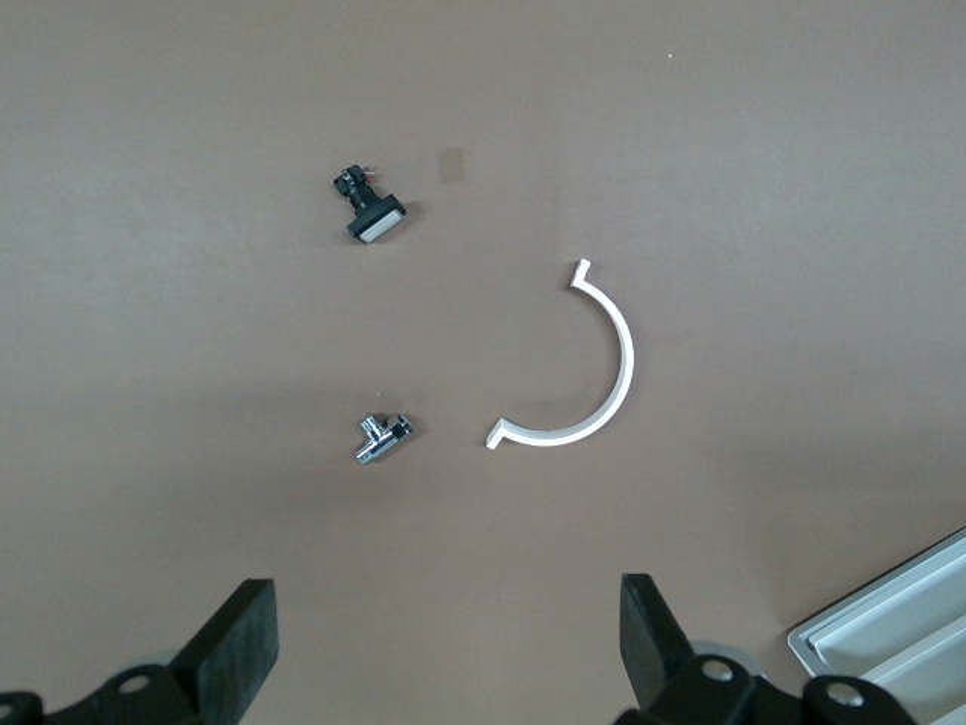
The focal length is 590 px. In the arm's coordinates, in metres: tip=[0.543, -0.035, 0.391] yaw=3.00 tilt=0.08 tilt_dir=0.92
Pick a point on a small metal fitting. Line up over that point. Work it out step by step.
Small metal fitting: pixel (387, 434)
Going straight down, the gripper lands at: (492, 369)
Error right in the image ~ -0.100 m
Error up in the image ~ -0.058 m
Image right, in the arm's axes = (cos(yaw), sin(yaw)) = (cos(3.00), sin(3.00)) = (-0.990, 0.141)
Image up, in the arm's axes = (-sin(yaw), cos(yaw)) = (-0.141, -0.990)
Move = error right * image right + error up * image up = -0.100 * (-0.990, 0.141) + (-0.058) * (-0.141, -0.990) = (0.107, 0.043) m
New position = tip + move = (0.543, -0.035) + (0.107, 0.043) = (0.650, 0.008) m
Distance to move = sqrt(0.107**2 + 0.043**2) = 0.115 m
Lined up to begin with (within 0.02 m)? 0.115 >= 0.02, so no
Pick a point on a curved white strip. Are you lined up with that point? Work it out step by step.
Curved white strip: pixel (504, 429)
Going straight down, the gripper lands at: (492, 369)
Error right in the image ~ 0.011 m
Error up in the image ~ -0.054 m
Image right, in the arm's axes = (cos(yaw), sin(yaw)) = (cos(3.00), sin(3.00)) = (-0.990, 0.141)
Image up, in the arm's axes = (-sin(yaw), cos(yaw)) = (-0.141, -0.990)
Move = error right * image right + error up * image up = 0.011 * (-0.990, 0.141) + (-0.054) * (-0.141, -0.990) = (-0.003, 0.055) m
New position = tip + move = (0.543, -0.035) + (-0.003, 0.055) = (0.540, 0.020) m
Distance to move = sqrt((-0.003)**2 + 0.055**2) = 0.055 m
Lined up (within 0.02 m)? 0.055 >= 0.02, so no
